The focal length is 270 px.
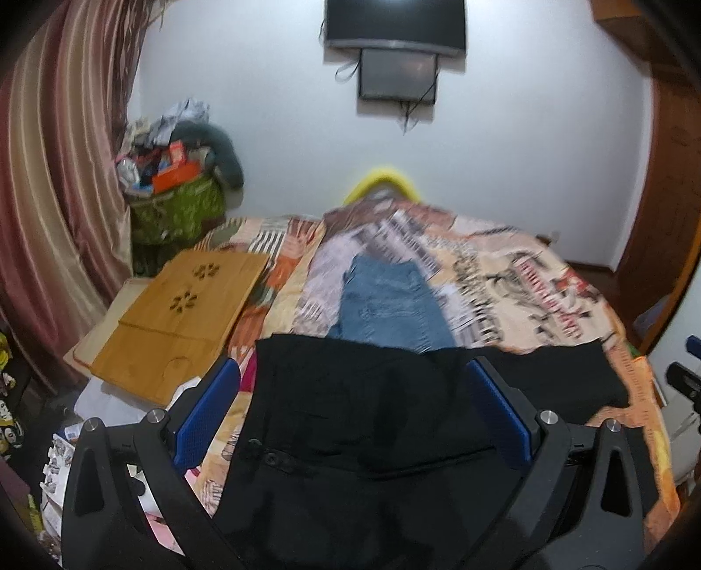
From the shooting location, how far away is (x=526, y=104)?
1061 mm

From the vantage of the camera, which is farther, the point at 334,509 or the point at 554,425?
the point at 334,509

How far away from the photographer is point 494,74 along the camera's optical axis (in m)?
1.000

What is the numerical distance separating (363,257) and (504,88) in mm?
1397

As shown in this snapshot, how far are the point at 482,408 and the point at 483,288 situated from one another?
1.768 feet

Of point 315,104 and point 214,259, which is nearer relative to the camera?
point 214,259

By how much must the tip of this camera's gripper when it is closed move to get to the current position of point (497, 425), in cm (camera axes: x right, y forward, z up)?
(5.4, -5.1, -1.8)

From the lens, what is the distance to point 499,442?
2.97 inches

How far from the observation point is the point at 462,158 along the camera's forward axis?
132.8 cm

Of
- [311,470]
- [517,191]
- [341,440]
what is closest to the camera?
[311,470]

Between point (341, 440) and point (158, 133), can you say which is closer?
point (341, 440)

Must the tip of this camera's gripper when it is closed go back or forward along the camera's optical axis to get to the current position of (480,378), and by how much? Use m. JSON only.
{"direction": "back", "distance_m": 0.033}

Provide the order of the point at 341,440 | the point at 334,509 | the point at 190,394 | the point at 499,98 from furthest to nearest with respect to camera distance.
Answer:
the point at 499,98 > the point at 341,440 > the point at 334,509 > the point at 190,394

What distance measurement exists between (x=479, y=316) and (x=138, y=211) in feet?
5.293

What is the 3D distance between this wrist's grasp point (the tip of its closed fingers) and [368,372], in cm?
24.3

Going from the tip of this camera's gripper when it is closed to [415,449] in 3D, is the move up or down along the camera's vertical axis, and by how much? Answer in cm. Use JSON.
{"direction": "down", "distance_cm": 14.5}

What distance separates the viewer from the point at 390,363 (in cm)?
36.7

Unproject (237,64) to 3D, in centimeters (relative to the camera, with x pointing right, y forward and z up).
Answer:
(-65.6, 105.7, 124.8)

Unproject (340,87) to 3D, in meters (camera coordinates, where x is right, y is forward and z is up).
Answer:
(-0.061, 1.158, 1.032)

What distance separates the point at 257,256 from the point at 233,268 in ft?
0.285

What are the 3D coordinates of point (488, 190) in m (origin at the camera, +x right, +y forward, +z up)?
(0.827, 1.417, 0.553)

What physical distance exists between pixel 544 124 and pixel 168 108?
2.381 meters

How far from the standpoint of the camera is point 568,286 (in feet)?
1.643

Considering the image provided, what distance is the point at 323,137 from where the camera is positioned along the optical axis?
4.348ft

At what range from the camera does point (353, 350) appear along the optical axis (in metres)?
0.381

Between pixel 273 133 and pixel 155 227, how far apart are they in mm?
846

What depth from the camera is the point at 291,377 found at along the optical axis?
0.333 metres
